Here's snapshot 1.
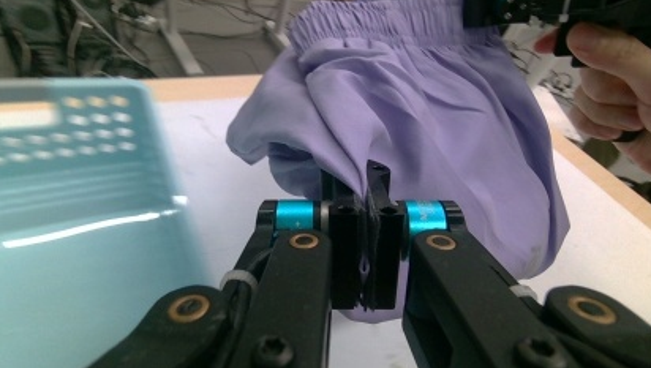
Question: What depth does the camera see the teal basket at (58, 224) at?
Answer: 10.5 in

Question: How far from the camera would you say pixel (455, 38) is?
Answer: 7.7 in

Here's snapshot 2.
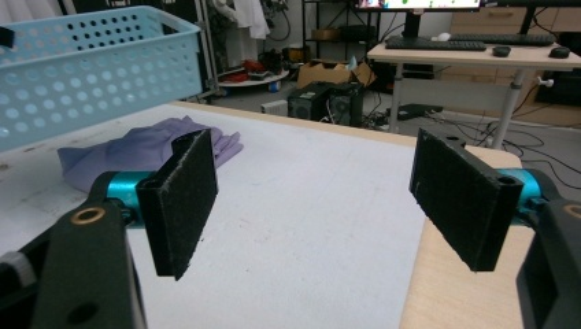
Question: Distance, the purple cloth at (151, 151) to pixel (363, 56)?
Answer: 117.6 in

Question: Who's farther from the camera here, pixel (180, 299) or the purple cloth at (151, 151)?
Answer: the purple cloth at (151, 151)

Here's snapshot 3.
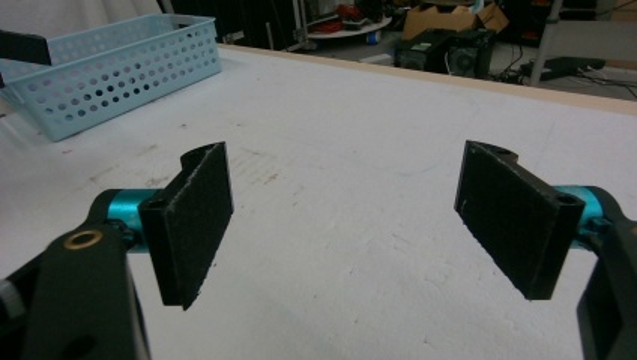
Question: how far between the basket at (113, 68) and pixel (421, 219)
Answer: 17.0 in

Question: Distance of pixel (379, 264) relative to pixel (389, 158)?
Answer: 4.8 in

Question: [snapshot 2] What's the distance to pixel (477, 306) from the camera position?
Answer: 9.5 in

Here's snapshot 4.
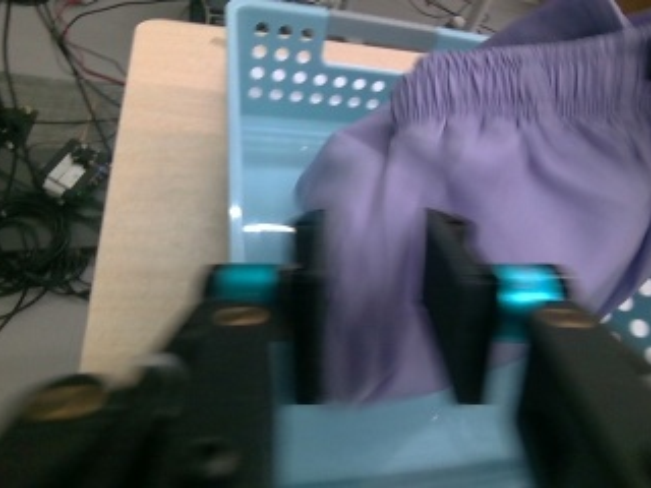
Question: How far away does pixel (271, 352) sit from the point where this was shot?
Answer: 2.5 in

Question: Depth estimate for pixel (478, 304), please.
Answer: 3.3 in

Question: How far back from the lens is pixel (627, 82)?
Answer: 7.2 in

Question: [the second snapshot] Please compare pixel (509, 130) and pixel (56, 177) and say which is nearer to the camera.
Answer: pixel (56, 177)

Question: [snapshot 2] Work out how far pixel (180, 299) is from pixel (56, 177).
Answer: 13.1 in

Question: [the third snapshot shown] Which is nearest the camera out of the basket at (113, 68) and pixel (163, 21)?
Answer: the basket at (113, 68)

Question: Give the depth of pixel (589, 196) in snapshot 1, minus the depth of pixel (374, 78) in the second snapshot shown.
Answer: -91.7 in

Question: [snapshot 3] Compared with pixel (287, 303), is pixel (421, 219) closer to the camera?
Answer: no

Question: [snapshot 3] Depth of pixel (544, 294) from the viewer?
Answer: 3.1 in

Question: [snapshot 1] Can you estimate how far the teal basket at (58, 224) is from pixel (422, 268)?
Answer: 11.9 in

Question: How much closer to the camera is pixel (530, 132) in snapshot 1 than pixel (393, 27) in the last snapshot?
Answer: 4.5 in

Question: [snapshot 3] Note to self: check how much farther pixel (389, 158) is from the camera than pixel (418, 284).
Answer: 4.2 in

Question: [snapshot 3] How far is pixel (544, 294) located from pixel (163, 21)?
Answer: 28.0 in

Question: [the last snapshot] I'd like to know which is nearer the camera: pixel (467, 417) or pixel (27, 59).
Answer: pixel (467, 417)

